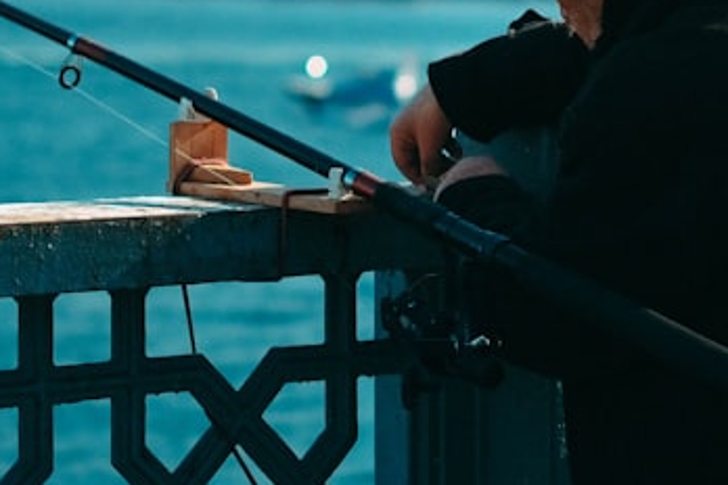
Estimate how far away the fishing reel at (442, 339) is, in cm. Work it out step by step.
Endpoints: (407, 275), (481, 389)
Real span ≈ 16.0 cm
Span in the image = √((481 - 407)² + (389 - 275)²) = 136 px
Focal length ≈ 2090 px
Distance = focal length · real span / span in the image = 2090 · 16.0 / 136 = 245.9 cm
